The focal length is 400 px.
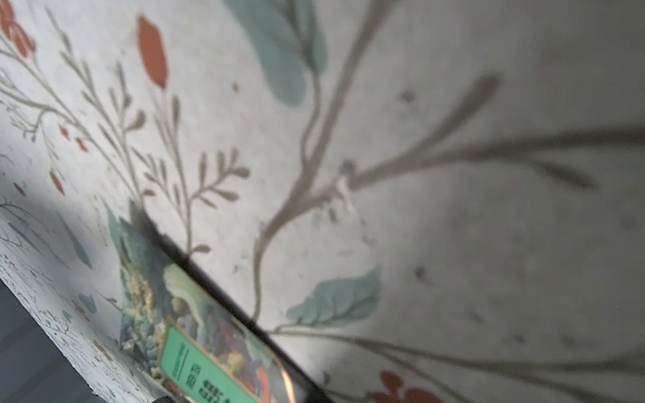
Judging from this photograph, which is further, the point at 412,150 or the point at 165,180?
the point at 165,180

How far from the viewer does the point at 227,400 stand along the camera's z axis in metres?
0.108

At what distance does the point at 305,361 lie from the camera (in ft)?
0.268

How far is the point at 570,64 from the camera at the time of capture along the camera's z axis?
0.030 metres

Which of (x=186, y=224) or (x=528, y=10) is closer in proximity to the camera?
(x=528, y=10)

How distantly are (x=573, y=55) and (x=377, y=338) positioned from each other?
1.80 inches

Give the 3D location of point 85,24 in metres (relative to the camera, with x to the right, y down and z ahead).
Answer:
(-0.039, -0.027, 0.066)

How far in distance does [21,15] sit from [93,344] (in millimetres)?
238

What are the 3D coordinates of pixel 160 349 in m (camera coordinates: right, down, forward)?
(-0.050, 0.043, 0.120)

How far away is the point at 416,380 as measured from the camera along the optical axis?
2.42 inches

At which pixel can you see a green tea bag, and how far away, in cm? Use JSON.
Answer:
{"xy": [208, 370], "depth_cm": 10.7}

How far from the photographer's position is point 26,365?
45.2cm

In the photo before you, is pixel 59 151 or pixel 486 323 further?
pixel 59 151

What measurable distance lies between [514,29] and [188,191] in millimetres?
59

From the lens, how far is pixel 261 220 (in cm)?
6.5

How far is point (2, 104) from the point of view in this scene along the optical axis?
4.41 inches

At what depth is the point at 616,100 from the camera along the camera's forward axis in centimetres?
2.9

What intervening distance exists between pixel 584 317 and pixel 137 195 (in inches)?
3.33
